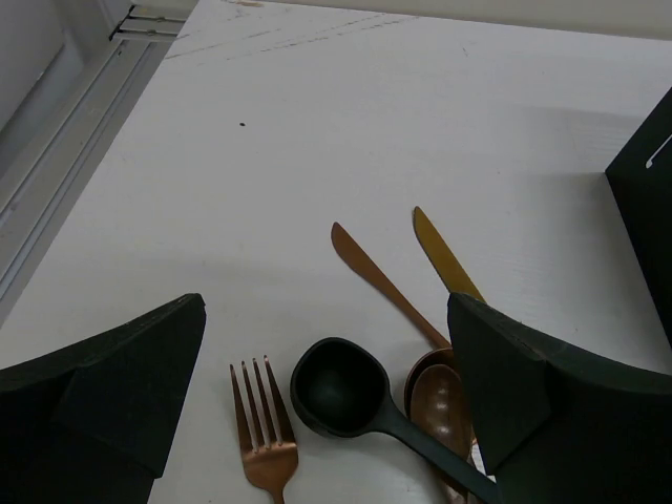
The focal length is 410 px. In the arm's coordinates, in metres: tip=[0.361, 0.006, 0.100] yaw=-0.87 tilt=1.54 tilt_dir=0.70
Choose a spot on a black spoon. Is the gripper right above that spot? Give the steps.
Black spoon: at (341, 398)
Spot straight below the gripper: (321, 374)
Error right in the image ≈ 0.010 m
Error up in the image ≈ -0.011 m
Image right, in the arm's axes = (cos(yaw), sin(yaw)) = (cos(-0.87), sin(-0.87)) = (0.645, -0.764)
Image up, in the arm's axes = (-sin(yaw), cos(yaw)) = (0.764, 0.645)
Move = error right × image right + error up × image up = 0.010 × (0.645, -0.764) + (-0.011) × (0.764, 0.645) = (-0.002, -0.015) m
New position = tip + move = (0.361, 0.006) + (-0.002, -0.015) = (0.359, -0.009) m
Distance to move = √((-0.002)² + (-0.015)²) = 0.015 m
Lined up (within 0.02 m)? 0.015 < 0.02, so yes
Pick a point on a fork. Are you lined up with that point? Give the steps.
Fork: at (271, 459)
Spot straight below the gripper: (321, 374)
Error right in the image ≈ -0.024 m
Error up in the image ≈ -0.036 m
Image right, in the arm's axes = (cos(yaw), sin(yaw)) = (cos(-0.87), sin(-0.87)) = (0.645, -0.764)
Image up, in the arm's axes = (-sin(yaw), cos(yaw)) = (0.764, 0.645)
Move = error right × image right + error up × image up = -0.024 × (0.645, -0.764) + (-0.036) × (0.764, 0.645) = (-0.043, -0.005) m
New position = tip + move = (0.361, 0.006) + (-0.043, -0.005) = (0.318, 0.001) m
Distance to move = √((-0.043)² + (-0.005)²) = 0.043 m
Lined up (within 0.02 m)? 0.043 ≥ 0.02, so no
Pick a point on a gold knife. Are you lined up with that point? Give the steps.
Gold knife: at (444, 261)
Spot straight below the gripper: (321, 374)
Error right in the image ≈ 0.079 m
Error up in the image ≈ 0.084 m
Image right, in the arm's axes = (cos(yaw), sin(yaw)) = (cos(-0.87), sin(-0.87)) = (0.645, -0.764)
Image up, in the arm's axes = (-sin(yaw), cos(yaw)) = (0.764, 0.645)
Move = error right × image right + error up × image up = 0.079 × (0.645, -0.764) + 0.084 × (0.764, 0.645) = (0.115, -0.006) m
New position = tip + move = (0.361, 0.006) + (0.115, -0.006) = (0.476, 0.000) m
Distance to move = √(0.115² + (-0.006)²) = 0.115 m
Lined up (within 0.02 m)? 0.115 ≥ 0.02, so no
